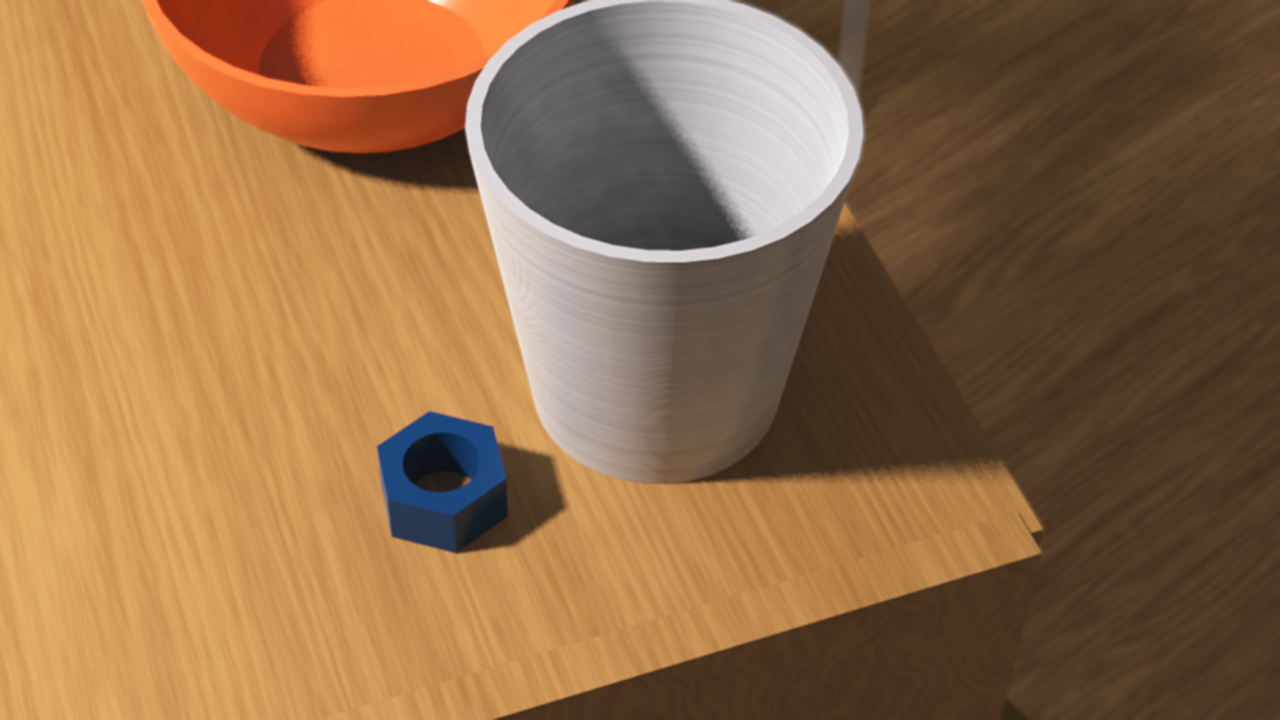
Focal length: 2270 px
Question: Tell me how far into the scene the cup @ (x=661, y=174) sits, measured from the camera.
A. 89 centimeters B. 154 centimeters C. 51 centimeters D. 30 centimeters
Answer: C. 51 centimeters

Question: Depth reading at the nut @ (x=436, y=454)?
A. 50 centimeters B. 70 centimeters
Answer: A. 50 centimeters

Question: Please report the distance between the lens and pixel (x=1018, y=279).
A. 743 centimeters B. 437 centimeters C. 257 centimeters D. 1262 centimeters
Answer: C. 257 centimeters

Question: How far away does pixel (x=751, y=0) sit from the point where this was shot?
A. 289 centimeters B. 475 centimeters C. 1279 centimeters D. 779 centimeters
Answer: A. 289 centimeters

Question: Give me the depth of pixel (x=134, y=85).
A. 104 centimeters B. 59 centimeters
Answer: B. 59 centimeters

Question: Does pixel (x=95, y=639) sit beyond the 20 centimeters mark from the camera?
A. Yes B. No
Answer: A. Yes

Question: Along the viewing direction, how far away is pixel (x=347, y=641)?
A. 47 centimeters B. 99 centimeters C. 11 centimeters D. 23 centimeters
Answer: A. 47 centimeters

